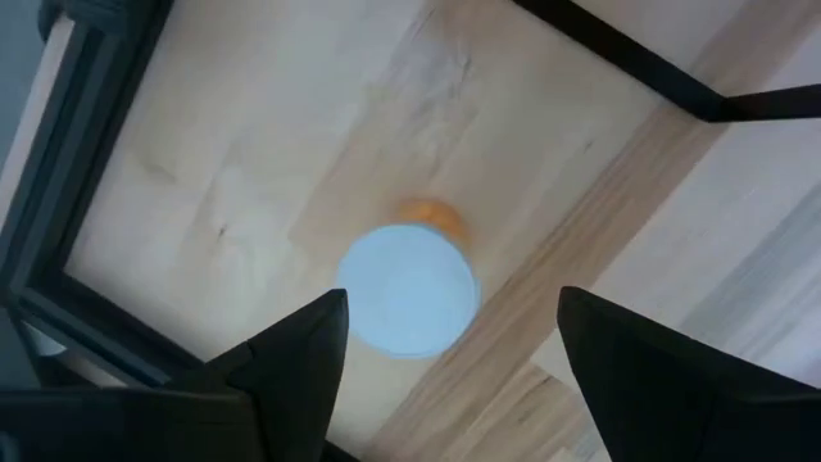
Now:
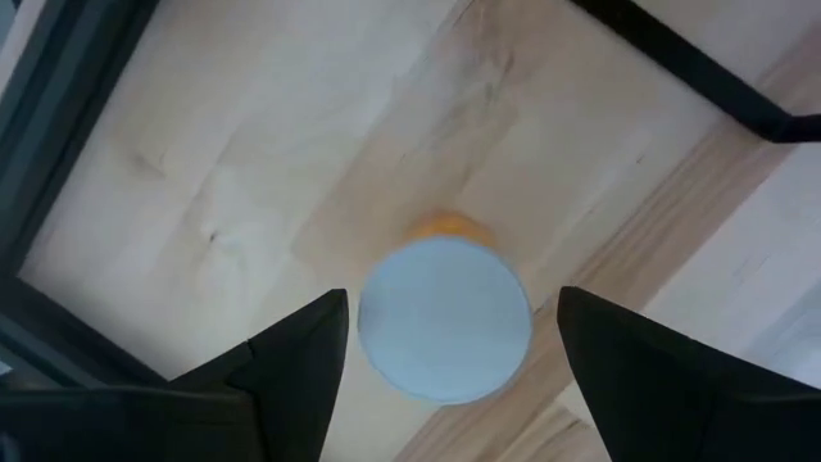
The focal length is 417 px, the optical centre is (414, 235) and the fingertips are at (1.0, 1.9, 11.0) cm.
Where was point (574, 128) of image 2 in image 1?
[528, 119]
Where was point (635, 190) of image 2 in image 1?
[587, 171]
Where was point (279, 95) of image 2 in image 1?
[269, 104]
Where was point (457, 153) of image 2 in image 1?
[427, 145]
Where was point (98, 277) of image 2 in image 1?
[129, 271]
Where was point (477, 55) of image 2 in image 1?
[439, 59]
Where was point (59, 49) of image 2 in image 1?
[82, 82]
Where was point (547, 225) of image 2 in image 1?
[510, 205]
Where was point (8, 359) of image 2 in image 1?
[62, 340]
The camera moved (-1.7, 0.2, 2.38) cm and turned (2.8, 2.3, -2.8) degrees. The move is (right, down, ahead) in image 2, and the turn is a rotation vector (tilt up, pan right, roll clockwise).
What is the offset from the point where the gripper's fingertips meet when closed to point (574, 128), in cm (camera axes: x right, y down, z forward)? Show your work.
In image 1: (528, 119)
Lens distortion: small
Corrected for the turn = (528, 119) rotated by (-2.8, -2.3, 2.8) degrees = (514, 147)
Shift in x = 514 - 574 = -60 px
Pixels from centre = 514 - 414 = 100 px
Depth = (focal length * move right - pixels from centre * move ahead) / shift = (417 * (-1.7) - 100 * 2.38) / (-60) = (-708.9 - 238) / (-60) = -946.9 / (-60) = 15.8 cm
Right of the camera = (x - centre x) * depth / focal length = (574 - 414) * 15.8 / 417 = 6.1 cm
Down from the camera = (y - centre y) * depth / focal length = (128 - 235) * 15.8 / 417 = -4.1 cm
From the fingertips = (right, down, depth) - fingertips = (6.1, -4.1, 15.8) - (1.0, 1.9, 11.0) = (5.1, -6.0, 4.8) cm
Between the fingers? no
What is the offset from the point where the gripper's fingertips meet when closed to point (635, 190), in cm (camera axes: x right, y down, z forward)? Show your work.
In image 1: (587, 171)
Lens distortion: small
Corrected for the turn = (587, 171) rotated by (-2.8, -2.3, 2.8) degrees = (569, 200)
Shift in x = 569 - 635 = -66 px
Pixels from centre = 569 - 414 = 155 px
Depth = (focal length * move right - pixels from centre * move ahead) / shift = (417 * (-1.7) - 155 * 2.38) / (-66) = (-708.9 - 368.9) / (-66) = -1077.8 / (-66) = 16.3 cm
Right of the camera = (x - centre x) * depth / focal length = (635 - 414) * 16.3 / 417 = 8.6 cm
Down from the camera = (y - centre y) * depth / focal length = (190 - 235) * 16.3 / 417 = -1.8 cm
From the fingertips = (right, down, depth) - fingertips = (8.6, -1.8, 16.3) - (1.0, 1.9, 11.0) = (7.6, -3.7, 5.3) cm
Between the fingers? no
